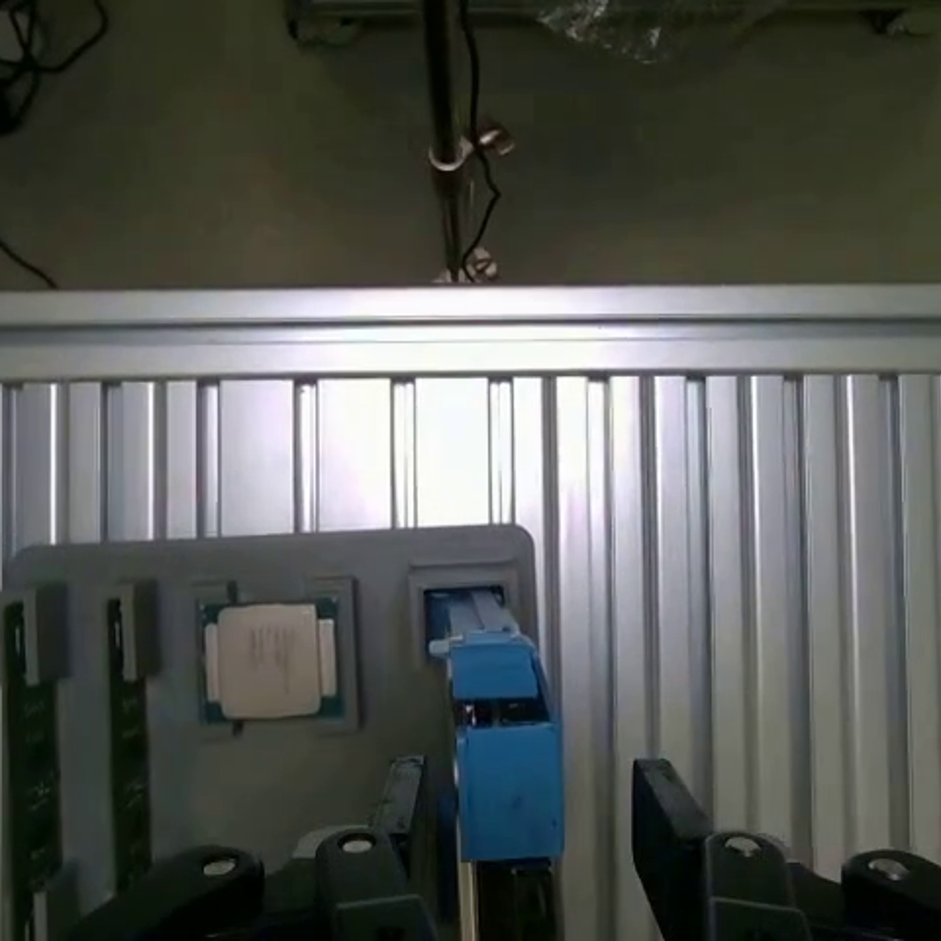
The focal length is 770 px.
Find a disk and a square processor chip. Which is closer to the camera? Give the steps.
Disk: at (502, 755), depth ≈ 14.8 cm
Square processor chip: at (269, 663), depth ≈ 28.4 cm
Comparison: 14.8 < 28.4
Closer: disk
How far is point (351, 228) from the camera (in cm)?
115.3
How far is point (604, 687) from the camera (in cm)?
30.7
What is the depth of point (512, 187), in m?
1.141
